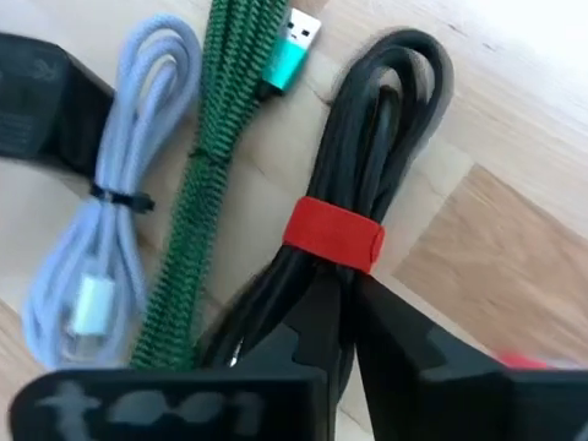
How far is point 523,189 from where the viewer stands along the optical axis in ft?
0.401

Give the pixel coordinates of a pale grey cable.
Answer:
(104, 250)

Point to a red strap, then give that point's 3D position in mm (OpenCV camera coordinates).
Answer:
[335,230], at (11, 3, 106)

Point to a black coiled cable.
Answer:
[391, 86]

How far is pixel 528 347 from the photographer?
117 mm

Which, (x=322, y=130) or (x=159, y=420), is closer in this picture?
(x=159, y=420)

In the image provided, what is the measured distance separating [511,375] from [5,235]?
161 millimetres

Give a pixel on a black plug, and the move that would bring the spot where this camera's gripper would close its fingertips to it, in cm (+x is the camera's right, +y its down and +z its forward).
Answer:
(4,103), offset (-8.9, -5.0, -0.5)

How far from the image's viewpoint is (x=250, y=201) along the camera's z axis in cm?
13.3

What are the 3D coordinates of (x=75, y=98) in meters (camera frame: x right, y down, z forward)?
(-0.059, -0.033, 0.110)

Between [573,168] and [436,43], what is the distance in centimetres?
5.9

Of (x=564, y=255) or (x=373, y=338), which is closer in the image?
(x=373, y=338)

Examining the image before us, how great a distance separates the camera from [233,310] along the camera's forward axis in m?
0.114

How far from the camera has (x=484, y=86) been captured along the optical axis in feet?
0.417

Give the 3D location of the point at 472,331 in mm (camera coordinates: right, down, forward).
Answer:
(55, 34, 120)

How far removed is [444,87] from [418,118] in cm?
1.4

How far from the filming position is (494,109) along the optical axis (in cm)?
12.6

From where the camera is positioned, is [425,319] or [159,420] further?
[425,319]

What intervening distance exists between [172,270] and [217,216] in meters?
0.021

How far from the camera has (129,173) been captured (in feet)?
0.400

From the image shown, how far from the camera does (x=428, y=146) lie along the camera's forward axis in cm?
12.7

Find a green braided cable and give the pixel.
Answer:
(211, 173)
